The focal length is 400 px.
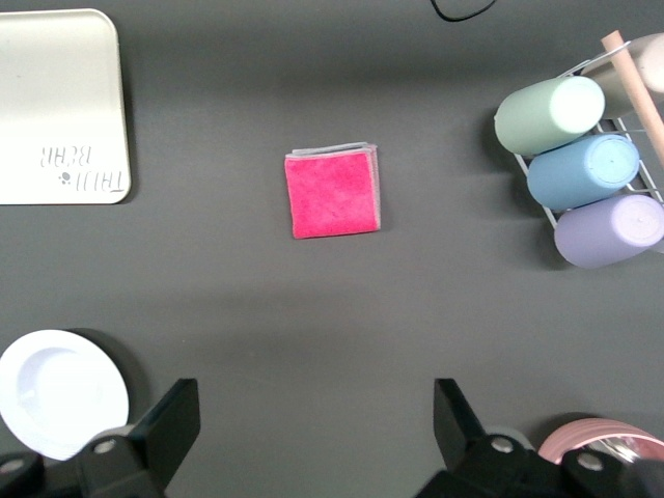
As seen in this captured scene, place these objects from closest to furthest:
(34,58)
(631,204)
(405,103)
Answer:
1. (631,204)
2. (405,103)
3. (34,58)

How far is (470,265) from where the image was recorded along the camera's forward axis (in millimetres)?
563

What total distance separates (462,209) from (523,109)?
0.163 m

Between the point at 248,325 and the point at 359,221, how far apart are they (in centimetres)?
23.3

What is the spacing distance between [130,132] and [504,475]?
0.636 m

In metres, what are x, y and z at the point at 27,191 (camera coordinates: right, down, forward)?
(-0.473, -0.090, 0.609)

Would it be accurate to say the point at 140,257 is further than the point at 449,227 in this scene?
Yes

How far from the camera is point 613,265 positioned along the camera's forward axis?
544mm

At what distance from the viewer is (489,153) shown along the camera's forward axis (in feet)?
1.763

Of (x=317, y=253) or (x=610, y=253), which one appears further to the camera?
(x=317, y=253)

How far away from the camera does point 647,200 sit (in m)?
0.389

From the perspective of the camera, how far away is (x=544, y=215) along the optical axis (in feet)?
1.782

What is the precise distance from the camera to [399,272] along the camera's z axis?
1.884 ft

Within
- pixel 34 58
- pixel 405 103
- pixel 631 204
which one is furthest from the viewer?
pixel 34 58

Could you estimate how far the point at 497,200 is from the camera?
0.546 metres

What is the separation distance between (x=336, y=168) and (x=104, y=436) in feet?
1.537

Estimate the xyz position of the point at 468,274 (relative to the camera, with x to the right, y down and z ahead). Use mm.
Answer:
(186, 34, 565)

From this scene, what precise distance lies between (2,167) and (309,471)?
26.39 inches

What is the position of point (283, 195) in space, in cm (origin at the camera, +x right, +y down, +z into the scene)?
(-7.5, -7.8, 57.4)

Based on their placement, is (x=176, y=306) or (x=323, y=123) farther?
(x=176, y=306)

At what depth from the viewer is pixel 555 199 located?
0.453 metres

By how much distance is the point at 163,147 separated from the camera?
1.904ft

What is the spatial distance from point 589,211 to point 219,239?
476 millimetres
